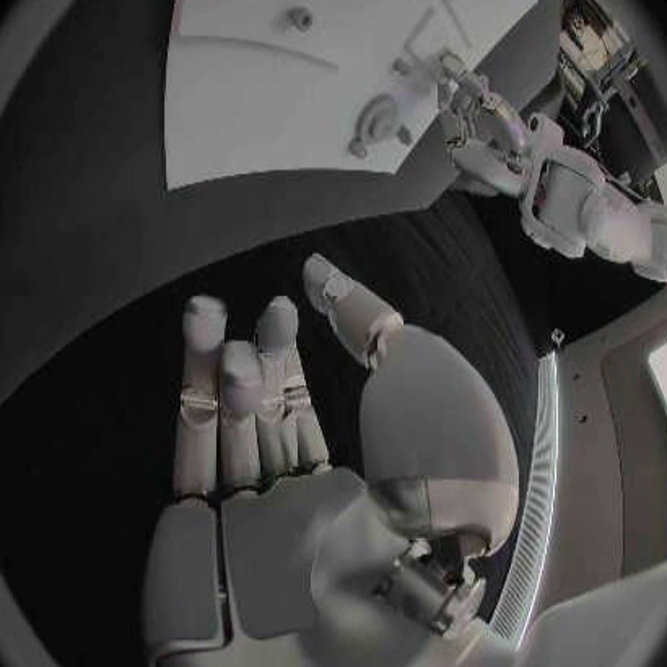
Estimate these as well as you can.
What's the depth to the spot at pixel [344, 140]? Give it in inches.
9.5
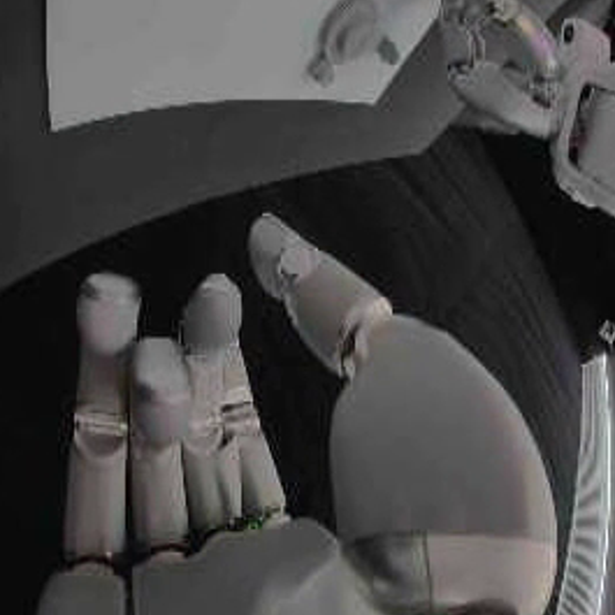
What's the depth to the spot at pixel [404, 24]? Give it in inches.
11.4
